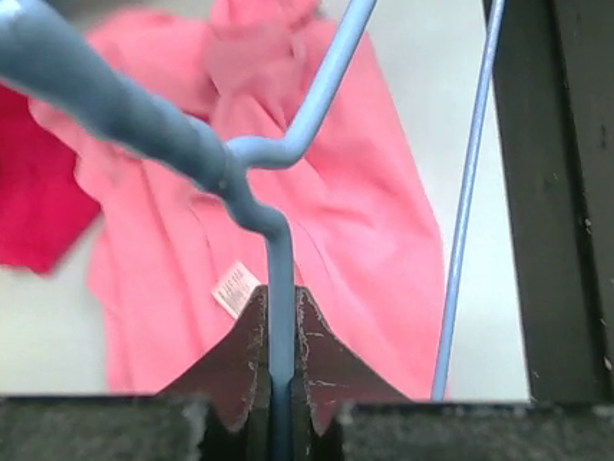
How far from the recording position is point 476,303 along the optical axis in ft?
1.121

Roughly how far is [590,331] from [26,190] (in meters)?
0.461

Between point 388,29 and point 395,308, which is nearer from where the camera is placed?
point 395,308

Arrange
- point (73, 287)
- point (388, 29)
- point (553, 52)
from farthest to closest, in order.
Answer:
point (73, 287)
point (388, 29)
point (553, 52)

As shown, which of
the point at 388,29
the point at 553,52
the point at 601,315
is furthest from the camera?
the point at 388,29

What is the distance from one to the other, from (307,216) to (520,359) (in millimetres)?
156

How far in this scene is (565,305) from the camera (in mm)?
325

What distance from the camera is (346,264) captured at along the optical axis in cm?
36.4

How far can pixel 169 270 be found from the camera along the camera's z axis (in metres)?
0.399

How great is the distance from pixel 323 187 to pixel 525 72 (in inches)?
5.83

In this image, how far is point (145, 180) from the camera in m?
0.422

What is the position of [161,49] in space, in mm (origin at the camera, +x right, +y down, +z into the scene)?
(-111, -137, 421)

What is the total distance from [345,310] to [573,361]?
133 mm

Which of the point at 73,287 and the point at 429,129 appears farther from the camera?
the point at 73,287

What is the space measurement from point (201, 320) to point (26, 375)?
207mm

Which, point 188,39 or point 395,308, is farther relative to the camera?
point 188,39

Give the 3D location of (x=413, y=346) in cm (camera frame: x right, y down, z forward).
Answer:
(6.4, 7.0, 33.9)

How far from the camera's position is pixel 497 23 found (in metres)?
0.369

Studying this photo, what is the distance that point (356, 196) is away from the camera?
37.1cm

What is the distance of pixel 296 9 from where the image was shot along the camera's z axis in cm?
40.1

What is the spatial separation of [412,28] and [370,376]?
14.04 inches

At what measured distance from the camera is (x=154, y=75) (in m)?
0.417

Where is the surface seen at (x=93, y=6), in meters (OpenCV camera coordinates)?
(-0.207, -0.218, 0.536)
